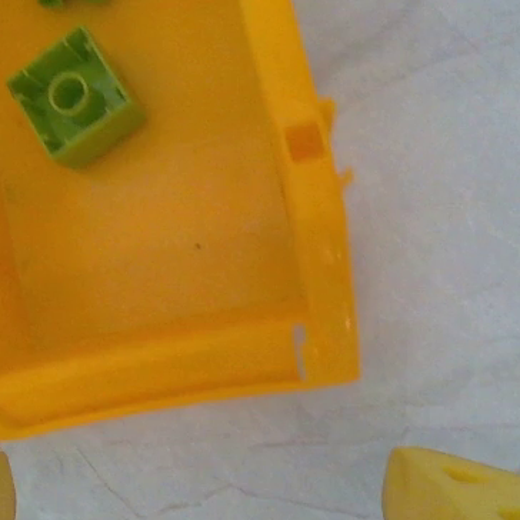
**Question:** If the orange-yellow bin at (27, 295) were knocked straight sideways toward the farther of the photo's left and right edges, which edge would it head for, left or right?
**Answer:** Right.

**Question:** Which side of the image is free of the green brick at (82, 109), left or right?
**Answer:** Right.

